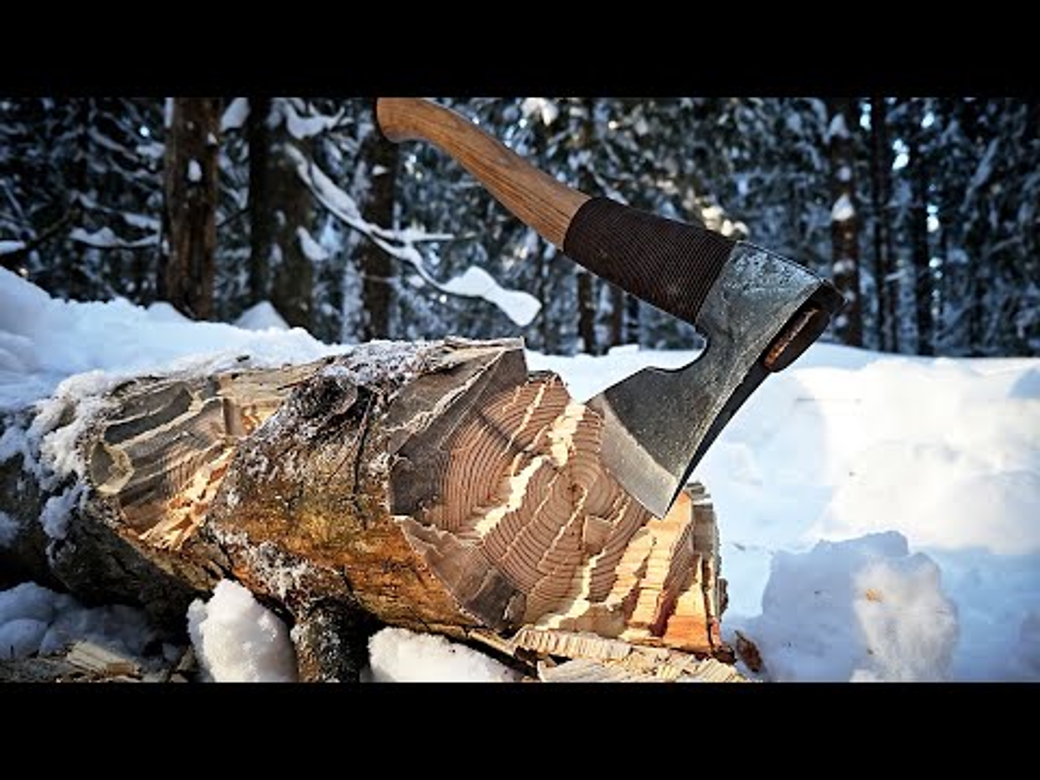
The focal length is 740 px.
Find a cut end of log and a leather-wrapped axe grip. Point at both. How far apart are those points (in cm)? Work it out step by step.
Cut end of log: at (551, 518), depth ≈ 50.1 cm
Leather-wrapped axe grip: at (575, 215), depth ≈ 51.9 cm
Difference in the image plane ≈ 21.2 cm
Depth difference = 51.9 - 50.1 = 1.8 cm
Straight-line distance = √(difference in the image plane² + depth difference²) = √(21.2² + 1.8²) = 21.3 cm
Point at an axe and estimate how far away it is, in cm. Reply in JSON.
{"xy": [661, 276], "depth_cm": 47.9}
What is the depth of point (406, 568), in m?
0.464
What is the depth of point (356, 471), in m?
0.473
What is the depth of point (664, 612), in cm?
49.6
